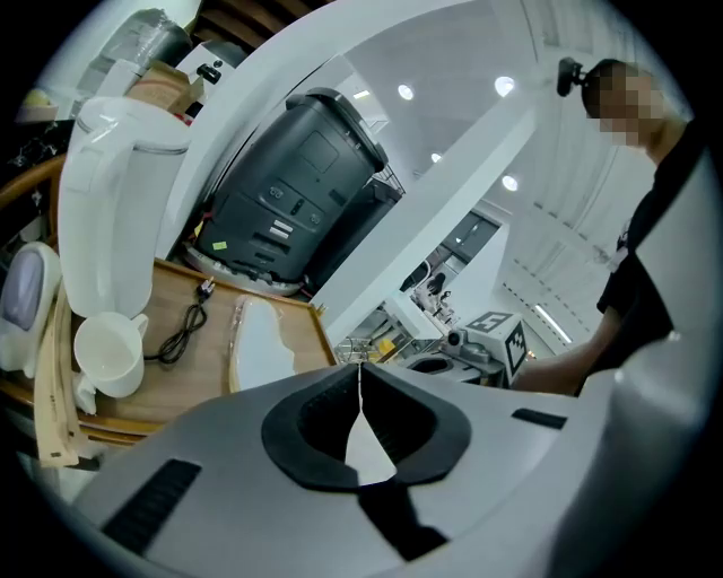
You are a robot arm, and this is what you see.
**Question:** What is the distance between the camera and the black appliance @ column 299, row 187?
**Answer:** 66.4 centimetres.

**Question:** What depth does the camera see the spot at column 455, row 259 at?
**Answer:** 560.8 centimetres.

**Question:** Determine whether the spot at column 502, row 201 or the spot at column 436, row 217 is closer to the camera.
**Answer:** The spot at column 436, row 217.

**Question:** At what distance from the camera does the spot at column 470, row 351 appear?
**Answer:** 17.9 centimetres.

